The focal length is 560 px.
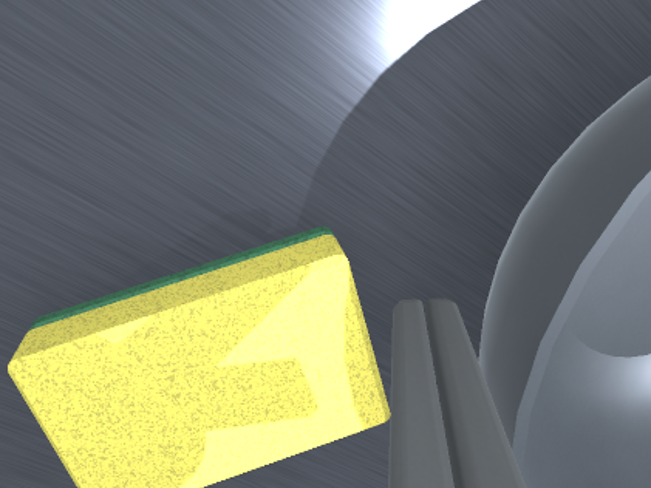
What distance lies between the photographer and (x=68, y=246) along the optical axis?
0.157 metres

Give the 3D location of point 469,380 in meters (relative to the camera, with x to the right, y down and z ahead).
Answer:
(0.025, 0.024, 0.097)

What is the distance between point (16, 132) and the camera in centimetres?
14.3

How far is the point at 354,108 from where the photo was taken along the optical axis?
0.516ft

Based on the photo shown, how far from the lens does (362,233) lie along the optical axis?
0.173m

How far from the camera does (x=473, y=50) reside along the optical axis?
0.516 ft

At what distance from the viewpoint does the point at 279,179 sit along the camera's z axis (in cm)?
16.1

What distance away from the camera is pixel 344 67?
152 mm

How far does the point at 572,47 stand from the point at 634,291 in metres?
0.090

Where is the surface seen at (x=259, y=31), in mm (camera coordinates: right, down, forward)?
(-18, -56, 145)

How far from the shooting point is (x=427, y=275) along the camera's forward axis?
0.183 metres

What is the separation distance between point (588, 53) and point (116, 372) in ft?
0.533
